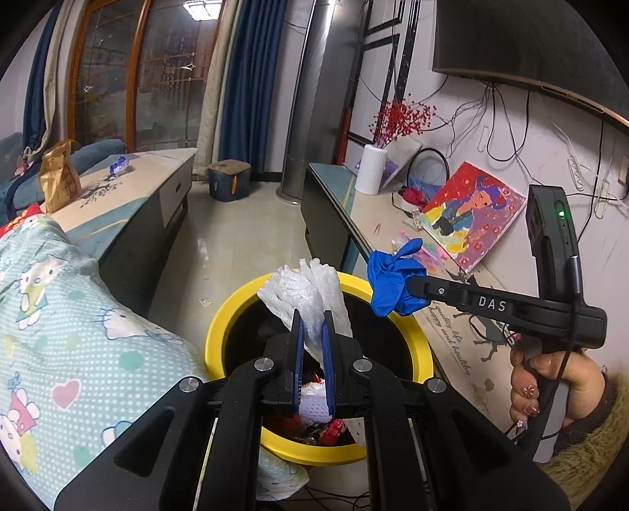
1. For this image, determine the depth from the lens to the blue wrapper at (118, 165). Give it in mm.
It's 796mm away.
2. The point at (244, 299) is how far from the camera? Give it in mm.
It's 301mm away.
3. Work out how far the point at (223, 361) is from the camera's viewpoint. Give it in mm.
Close to 229mm.
